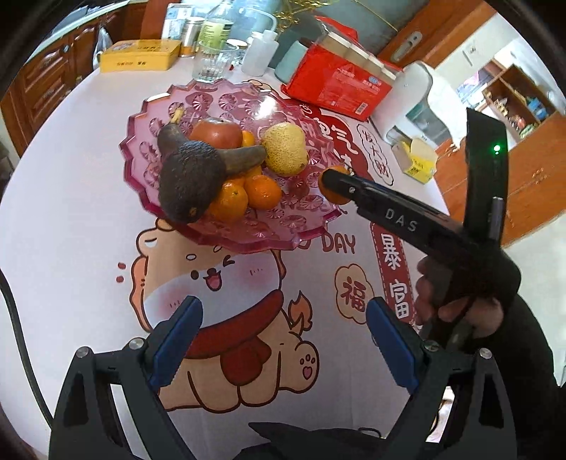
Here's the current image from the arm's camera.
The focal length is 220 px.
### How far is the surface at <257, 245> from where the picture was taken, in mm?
182 mm or so.

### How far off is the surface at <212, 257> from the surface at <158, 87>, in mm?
Close to 352 mm.

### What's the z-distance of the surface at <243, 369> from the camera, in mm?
Looks like 197 mm.

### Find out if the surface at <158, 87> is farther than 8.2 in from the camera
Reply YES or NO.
YES

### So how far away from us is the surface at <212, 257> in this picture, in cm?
23.1 cm from the camera.

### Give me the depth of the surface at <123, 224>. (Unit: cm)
Estimated at 19.6 cm.

